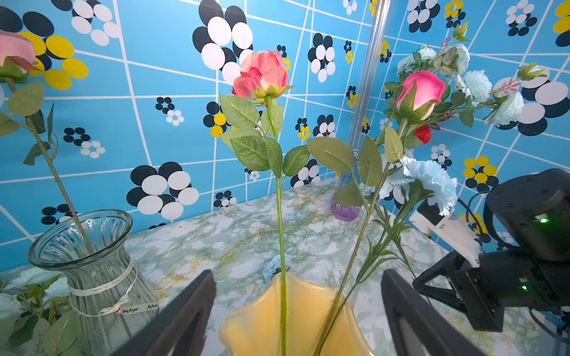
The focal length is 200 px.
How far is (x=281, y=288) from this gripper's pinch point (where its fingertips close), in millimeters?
162

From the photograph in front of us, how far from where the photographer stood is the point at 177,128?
519 millimetres

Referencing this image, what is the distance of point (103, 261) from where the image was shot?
26.2 centimetres

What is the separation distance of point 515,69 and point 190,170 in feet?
2.894

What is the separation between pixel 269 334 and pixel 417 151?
0.714 metres

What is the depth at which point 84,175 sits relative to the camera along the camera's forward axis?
17.59 inches

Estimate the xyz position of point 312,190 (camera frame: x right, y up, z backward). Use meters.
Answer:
(0.078, -0.093, -0.852)

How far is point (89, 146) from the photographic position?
433mm

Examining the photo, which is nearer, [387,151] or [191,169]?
[387,151]

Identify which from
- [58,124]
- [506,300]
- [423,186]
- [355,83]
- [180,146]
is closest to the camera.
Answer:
[423,186]

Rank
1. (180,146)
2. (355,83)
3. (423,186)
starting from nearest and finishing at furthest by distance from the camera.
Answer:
(423,186)
(180,146)
(355,83)

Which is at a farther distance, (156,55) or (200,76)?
(200,76)

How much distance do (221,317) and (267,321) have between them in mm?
246

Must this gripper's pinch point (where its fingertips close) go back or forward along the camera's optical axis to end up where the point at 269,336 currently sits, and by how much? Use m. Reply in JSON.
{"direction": "forward", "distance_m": 0.126}

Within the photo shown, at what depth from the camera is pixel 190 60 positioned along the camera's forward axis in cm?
46.7

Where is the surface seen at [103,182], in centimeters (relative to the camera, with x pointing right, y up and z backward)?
(-45.4, -3.5, -47.3)

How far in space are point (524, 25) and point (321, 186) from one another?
711 millimetres

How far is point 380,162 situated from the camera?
0.708ft

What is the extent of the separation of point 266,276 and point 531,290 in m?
0.422

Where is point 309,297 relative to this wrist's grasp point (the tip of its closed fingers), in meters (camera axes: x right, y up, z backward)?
(0.017, -0.090, -0.133)

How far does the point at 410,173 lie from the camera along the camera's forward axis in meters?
0.207

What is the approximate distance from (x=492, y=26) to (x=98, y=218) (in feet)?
3.030

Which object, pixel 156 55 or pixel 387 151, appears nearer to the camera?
pixel 387 151

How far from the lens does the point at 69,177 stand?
1.422 ft

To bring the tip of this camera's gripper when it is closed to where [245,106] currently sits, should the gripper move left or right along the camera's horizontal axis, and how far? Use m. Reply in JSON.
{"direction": "left", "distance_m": 0.068}

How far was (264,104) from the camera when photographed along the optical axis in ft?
0.951

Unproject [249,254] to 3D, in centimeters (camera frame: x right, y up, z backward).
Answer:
(-12.0, -21.9, -53.3)
